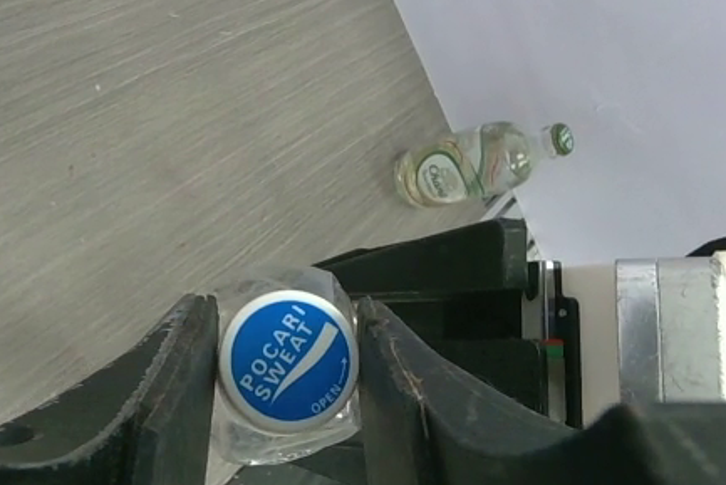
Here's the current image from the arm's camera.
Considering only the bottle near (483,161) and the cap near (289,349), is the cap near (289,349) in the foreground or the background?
the foreground
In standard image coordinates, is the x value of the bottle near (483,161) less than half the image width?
no
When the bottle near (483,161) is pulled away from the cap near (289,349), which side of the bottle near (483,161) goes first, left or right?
right
